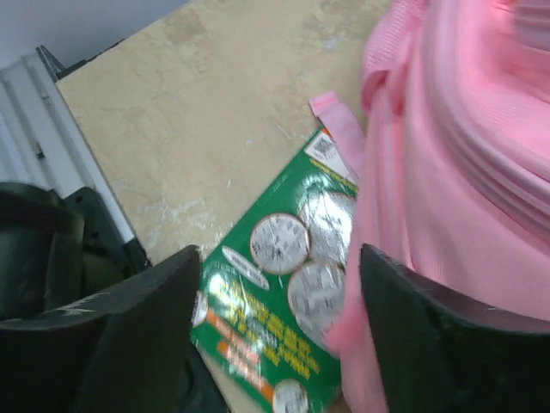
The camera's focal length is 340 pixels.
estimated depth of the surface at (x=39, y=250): 16cm
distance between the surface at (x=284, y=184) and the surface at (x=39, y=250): 17cm
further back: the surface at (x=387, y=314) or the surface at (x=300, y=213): the surface at (x=300, y=213)
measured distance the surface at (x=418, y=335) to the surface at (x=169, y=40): 39cm
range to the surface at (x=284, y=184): 27cm
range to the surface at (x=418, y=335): 8cm
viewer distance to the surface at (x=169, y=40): 36cm
